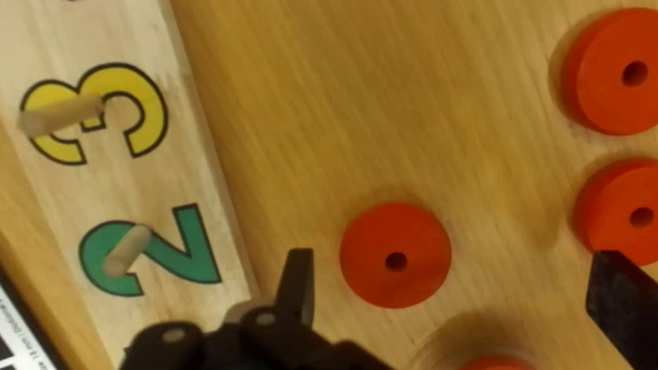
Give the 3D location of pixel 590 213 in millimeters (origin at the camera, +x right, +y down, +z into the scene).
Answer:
(83, 9, 159)

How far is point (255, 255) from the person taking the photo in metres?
0.175

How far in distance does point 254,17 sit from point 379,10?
3.6cm

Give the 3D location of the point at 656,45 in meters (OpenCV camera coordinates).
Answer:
(0.092, -0.039, 0.141)

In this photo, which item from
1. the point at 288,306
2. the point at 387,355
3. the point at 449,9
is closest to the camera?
the point at 288,306

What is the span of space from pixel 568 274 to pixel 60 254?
173mm

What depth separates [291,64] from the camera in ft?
0.506

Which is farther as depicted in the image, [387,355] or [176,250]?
[387,355]

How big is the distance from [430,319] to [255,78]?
0.102m

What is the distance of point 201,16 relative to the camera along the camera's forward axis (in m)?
0.150

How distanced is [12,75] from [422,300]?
0.138 meters

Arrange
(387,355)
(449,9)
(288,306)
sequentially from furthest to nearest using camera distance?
(387,355) > (449,9) > (288,306)

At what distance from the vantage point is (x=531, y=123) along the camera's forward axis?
158mm

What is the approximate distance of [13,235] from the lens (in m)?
0.174

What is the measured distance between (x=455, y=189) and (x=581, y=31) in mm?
60

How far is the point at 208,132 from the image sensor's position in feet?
0.524

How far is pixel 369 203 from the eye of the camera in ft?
0.551

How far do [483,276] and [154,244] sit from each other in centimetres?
11.0

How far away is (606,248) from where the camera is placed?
0.162 metres

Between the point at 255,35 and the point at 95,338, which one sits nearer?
the point at 255,35

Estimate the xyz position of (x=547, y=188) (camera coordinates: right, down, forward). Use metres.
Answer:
(0.072, 0.001, 0.165)

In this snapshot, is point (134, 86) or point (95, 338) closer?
point (134, 86)

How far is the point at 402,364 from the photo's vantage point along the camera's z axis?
18.8cm
